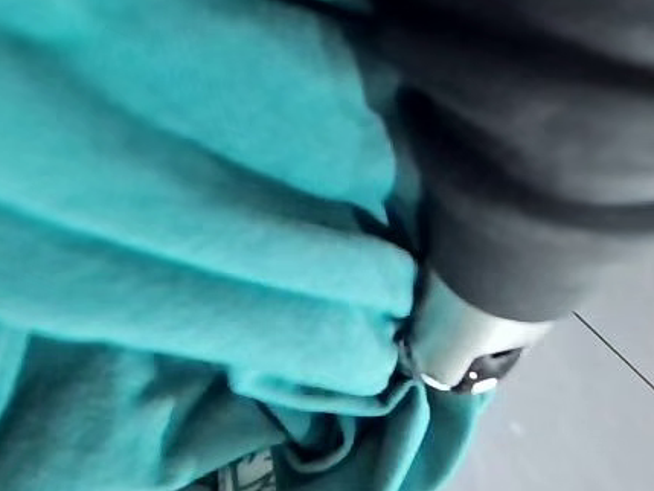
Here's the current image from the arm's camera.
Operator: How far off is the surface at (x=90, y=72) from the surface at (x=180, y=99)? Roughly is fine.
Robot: approximately 1 cm
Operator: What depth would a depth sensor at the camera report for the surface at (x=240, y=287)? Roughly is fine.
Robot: approximately 7 cm
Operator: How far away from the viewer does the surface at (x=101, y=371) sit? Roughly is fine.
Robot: approximately 8 cm
